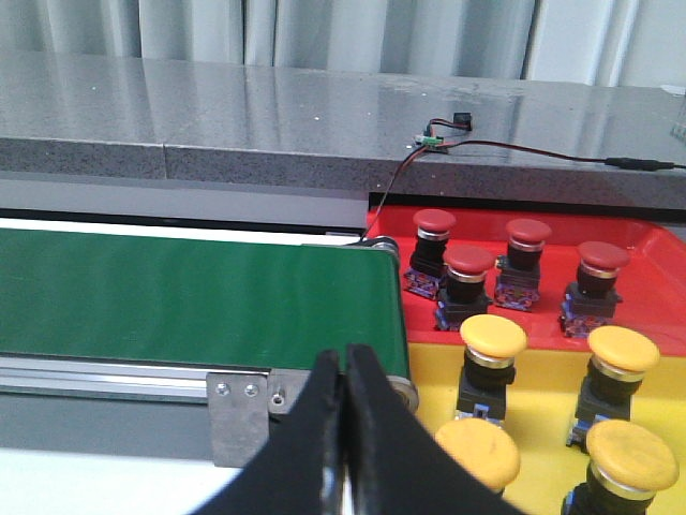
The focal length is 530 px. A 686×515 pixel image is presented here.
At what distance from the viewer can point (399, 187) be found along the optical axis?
1.862ft

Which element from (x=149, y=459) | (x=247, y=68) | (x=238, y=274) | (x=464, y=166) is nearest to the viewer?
(x=149, y=459)

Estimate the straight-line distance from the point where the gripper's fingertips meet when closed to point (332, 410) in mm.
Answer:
31

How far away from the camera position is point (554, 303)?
1.595 ft

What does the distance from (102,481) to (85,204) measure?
1.256 ft

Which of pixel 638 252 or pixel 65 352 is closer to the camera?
pixel 65 352

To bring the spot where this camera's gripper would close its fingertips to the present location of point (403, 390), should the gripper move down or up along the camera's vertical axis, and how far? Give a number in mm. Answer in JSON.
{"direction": "down", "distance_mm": 45}

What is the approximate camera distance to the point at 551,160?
1.876 feet

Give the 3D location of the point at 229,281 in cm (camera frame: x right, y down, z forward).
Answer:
(-7.6, 2.5, 36.5)

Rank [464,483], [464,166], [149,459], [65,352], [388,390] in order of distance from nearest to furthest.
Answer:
[464,483]
[388,390]
[65,352]
[149,459]
[464,166]

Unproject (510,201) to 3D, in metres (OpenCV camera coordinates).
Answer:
(0.188, -0.048, 0.583)

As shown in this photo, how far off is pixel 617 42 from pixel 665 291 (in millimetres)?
782

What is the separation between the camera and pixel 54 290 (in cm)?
34.4

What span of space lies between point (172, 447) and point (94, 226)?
0.357 m

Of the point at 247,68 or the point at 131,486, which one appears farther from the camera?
the point at 247,68

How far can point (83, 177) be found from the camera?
1.920 feet

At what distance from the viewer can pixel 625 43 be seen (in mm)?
1081

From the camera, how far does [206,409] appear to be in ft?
1.001

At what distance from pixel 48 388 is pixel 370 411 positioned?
275 millimetres

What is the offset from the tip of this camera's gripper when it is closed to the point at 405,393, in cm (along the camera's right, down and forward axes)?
(3.2, 4.7, 16.7)

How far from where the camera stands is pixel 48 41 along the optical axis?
1.124 m

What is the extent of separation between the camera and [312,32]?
3.592ft

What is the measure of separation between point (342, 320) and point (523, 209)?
339 mm

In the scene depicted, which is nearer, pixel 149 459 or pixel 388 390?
pixel 388 390

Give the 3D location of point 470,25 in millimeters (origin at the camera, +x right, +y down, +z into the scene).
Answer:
(271, -457, 1105)

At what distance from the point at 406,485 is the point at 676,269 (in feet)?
1.855

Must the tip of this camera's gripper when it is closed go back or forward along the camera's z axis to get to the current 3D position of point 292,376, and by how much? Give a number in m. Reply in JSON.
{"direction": "forward", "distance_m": 0.166}
